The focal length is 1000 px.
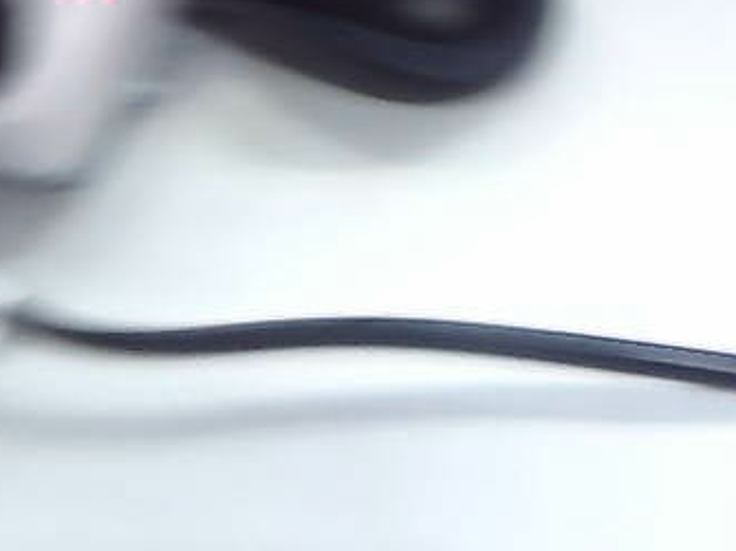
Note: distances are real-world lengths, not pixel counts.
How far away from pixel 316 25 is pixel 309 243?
0.052m

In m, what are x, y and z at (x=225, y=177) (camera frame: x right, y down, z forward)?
(-0.037, -0.026, 0.261)

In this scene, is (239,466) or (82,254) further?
(82,254)

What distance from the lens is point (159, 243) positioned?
254 millimetres

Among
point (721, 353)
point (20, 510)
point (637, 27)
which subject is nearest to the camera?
point (721, 353)

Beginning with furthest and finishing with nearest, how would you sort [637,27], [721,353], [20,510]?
1. [637,27]
2. [20,510]
3. [721,353]

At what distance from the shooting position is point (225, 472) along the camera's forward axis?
0.210 m

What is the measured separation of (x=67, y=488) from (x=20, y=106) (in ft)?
0.329

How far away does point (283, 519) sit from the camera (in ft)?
0.654

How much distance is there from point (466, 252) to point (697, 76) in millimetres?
68

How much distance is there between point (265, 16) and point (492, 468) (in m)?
0.127

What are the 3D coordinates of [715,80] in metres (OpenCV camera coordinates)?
(0.079, -0.044, 0.236)

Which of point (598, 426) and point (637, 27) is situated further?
point (637, 27)

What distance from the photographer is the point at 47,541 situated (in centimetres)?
21.2

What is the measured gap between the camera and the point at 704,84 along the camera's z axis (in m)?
0.236

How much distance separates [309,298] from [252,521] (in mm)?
55

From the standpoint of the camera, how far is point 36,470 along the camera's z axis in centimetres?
22.4

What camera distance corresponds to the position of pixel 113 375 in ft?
0.766

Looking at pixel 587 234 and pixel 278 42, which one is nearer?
pixel 587 234

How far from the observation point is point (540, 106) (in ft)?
0.803

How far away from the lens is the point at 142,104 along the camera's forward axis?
0.285 meters

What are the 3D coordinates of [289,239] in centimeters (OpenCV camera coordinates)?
(-1.9, -0.9, 24.3)
